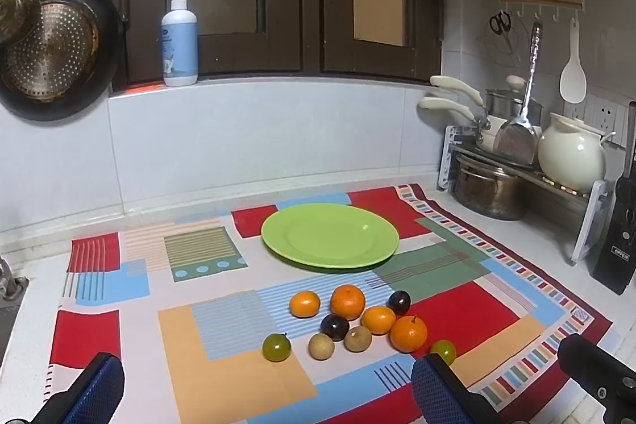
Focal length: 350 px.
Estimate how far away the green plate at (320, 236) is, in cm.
56.2
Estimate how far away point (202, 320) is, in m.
0.402
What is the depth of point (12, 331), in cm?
37.3
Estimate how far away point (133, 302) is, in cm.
43.0
